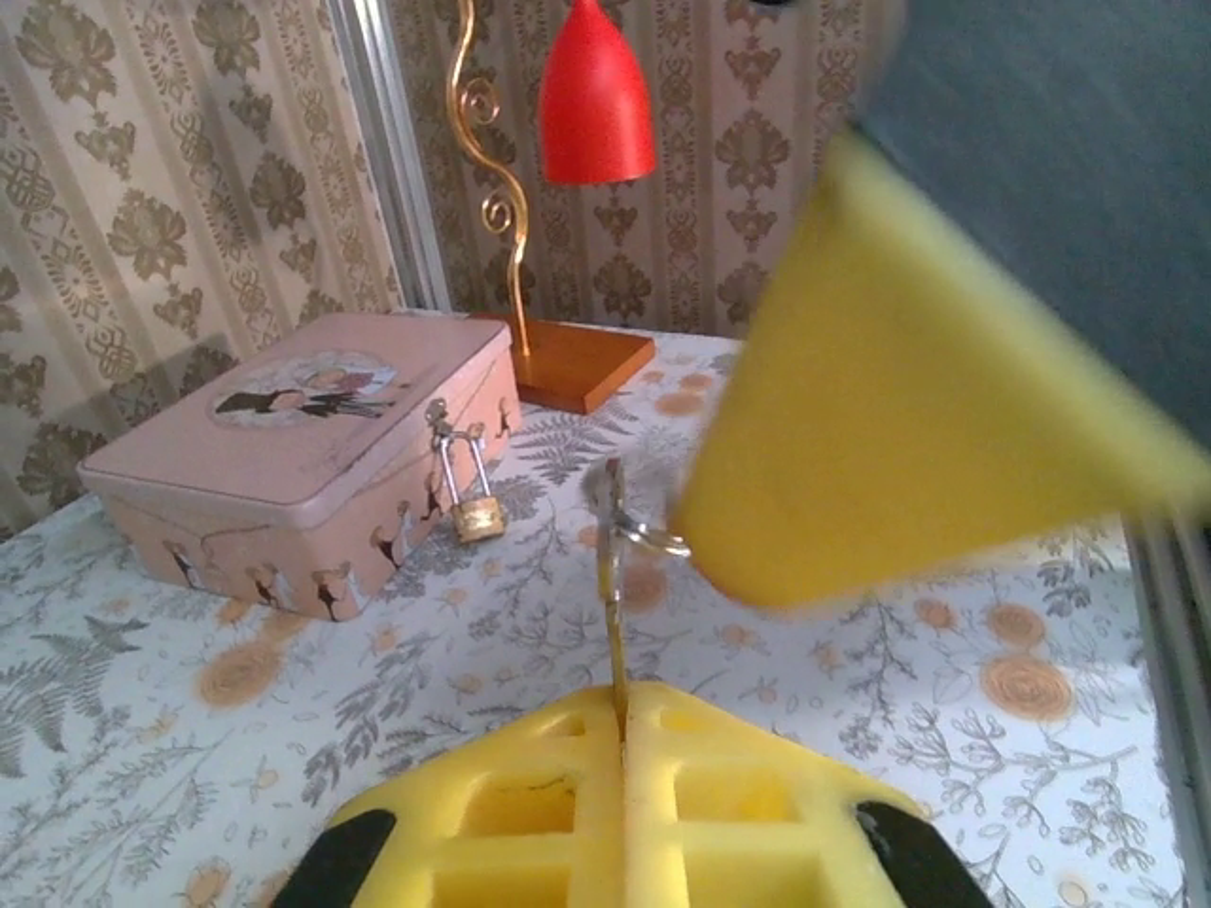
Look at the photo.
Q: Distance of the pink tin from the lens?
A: 38.9 cm
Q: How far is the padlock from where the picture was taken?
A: 47.0 cm
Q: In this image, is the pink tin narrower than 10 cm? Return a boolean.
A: False
